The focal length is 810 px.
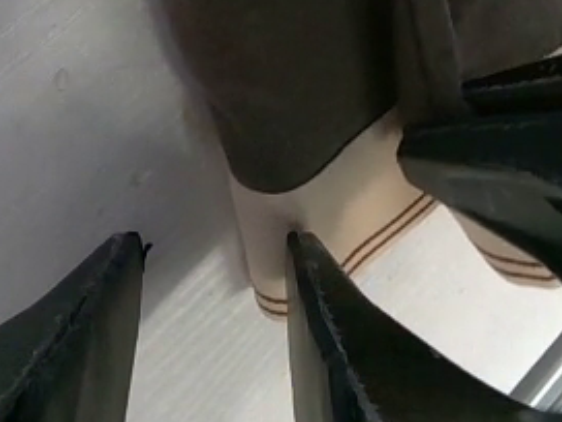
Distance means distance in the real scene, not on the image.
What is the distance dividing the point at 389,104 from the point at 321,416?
76mm

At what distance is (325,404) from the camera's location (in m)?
0.085

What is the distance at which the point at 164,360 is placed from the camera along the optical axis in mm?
169

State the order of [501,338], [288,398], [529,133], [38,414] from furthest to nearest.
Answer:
[501,338] > [288,398] > [529,133] > [38,414]

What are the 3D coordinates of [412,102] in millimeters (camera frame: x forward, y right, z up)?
(143, 23, 19)

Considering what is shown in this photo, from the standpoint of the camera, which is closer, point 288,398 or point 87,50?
point 87,50

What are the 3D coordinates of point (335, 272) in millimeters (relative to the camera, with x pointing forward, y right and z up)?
(124, 8, -9)

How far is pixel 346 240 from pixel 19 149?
0.225 feet

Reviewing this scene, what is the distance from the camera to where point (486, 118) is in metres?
0.121

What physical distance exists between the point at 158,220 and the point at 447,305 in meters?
0.095

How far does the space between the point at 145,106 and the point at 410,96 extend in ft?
0.155

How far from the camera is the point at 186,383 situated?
17.5cm

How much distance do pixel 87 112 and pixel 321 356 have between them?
0.215 feet

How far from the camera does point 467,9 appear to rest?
14.1 centimetres

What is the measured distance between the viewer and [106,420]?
111mm

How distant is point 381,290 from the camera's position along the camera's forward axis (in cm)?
19.9

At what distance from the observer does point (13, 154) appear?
0.132 metres

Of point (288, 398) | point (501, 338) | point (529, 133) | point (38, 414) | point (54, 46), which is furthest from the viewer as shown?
point (501, 338)

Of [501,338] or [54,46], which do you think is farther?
[501,338]

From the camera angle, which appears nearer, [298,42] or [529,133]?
[529,133]

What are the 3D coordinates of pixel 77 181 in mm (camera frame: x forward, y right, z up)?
(141, -36, 5)

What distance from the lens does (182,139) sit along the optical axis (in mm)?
150

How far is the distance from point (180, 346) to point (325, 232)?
38 mm
